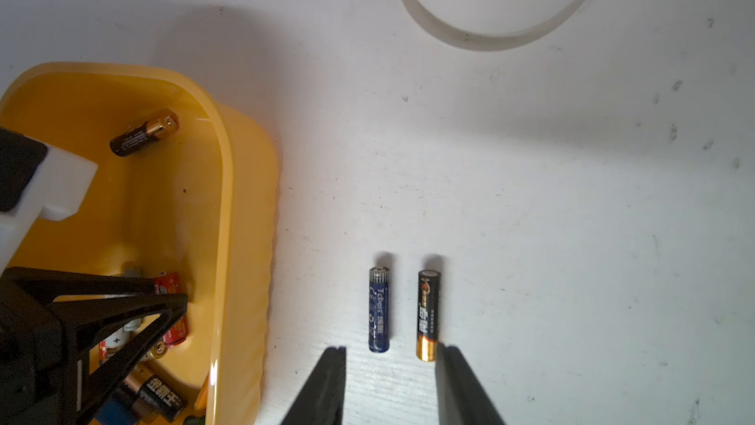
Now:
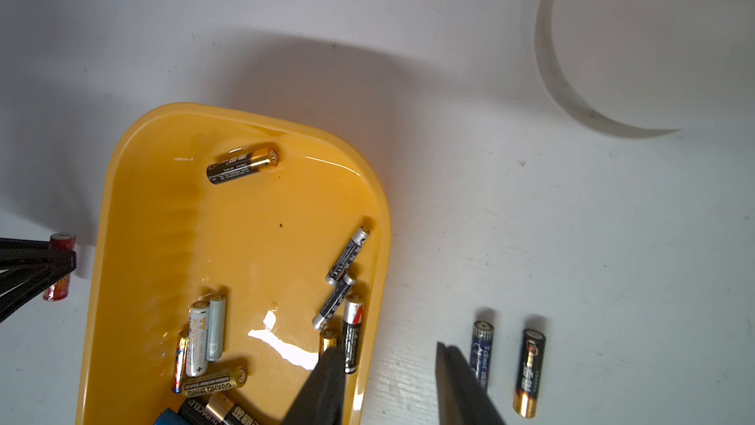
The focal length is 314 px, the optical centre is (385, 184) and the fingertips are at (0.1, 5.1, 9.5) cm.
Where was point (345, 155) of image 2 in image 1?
[193, 95]
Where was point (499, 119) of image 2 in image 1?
[377, 58]
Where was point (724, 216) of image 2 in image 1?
[614, 126]
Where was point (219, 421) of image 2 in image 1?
[136, 393]
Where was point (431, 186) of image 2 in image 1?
[320, 134]
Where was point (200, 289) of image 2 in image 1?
[119, 263]
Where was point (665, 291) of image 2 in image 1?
[563, 214]
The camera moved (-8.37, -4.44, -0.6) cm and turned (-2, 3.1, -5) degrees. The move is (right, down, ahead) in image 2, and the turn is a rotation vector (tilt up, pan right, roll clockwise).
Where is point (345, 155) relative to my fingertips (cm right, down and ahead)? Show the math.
Match in image 1: (193, 95)
Lens distortion: small
With the camera's turn undone = (193, 95) rotated by (2, -3.1, 5) degrees = (176, 62)
Disparity in x = 176 − 345 = -169 px
Pixels from centre = 176 − 385 = -209 px
Depth = (focal length × move right − pixels from centre × move ahead) ÷ disparity = (314 × (-8.37) − (-209) × (-0.6)) ÷ (-169) = (-2628.18 − 125.4) ÷ (-169) = -2753.58 ÷ (-169) = 16.3 cm
Right of the camera = (x − centre x) × depth ÷ focal length = (345 − 385) × 16.3 ÷ 314 = -2.1 cm
Down from the camera = (y − centre y) × depth ÷ focal length = (155 − 184) × 16.3 ÷ 314 = -1.5 cm
From the fingertips = (right, down, depth) − fingertips = (-2.1, -1.5, 16.3) − (0.1, 5.1, 9.5) = (-2.2, -6.6, 6.8) cm
Is that point where the fingertips would close? no
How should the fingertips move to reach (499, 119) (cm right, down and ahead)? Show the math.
Match in image 1: (377, 58)
Lens distortion: small
With the camera's turn undone = (377, 58) rotated by (2, -3.1, 5) degrees = (371, 44)
Disparity in x = 371 − 499 = -128 px
Pixels from centre = 371 − 385 = -14 px
Depth = (focal length × move right − pixels from centre × move ahead) ÷ disparity = (314 × (-8.37) − (-14) × (-0.6)) ÷ (-128) = (-2628.18 − 8.4) ÷ (-128) = -2636.58 ÷ (-128) = 20.6 cm
Right of the camera ≈ 7.5 cm
Down from the camera ≈ -4.0 cm
From the fingertips = (right, down, depth) − fingertips = (7.5, -4.0, 20.6) − (0.1, 5.1, 9.5) = (7.4, -9.1, 11.1) cm
Is that point where the fingertips would close? no
